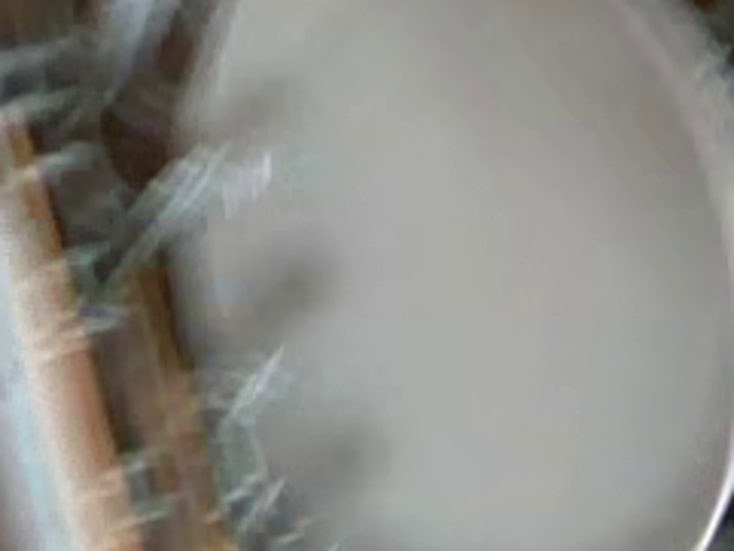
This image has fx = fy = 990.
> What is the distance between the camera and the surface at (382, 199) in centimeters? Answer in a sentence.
The camera is separated from the surface at (382, 199) by 26.1 cm.
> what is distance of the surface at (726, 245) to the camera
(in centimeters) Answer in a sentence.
The distance from the camera to the surface at (726, 245) is 17.6 cm.
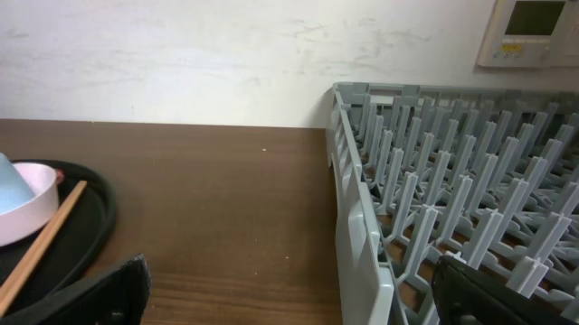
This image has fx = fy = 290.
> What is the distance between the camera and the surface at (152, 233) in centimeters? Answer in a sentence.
The camera is separated from the surface at (152, 233) by 34.6 cm.
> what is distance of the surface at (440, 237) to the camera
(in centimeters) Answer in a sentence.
The distance from the camera to the surface at (440, 237) is 31.8 cm.
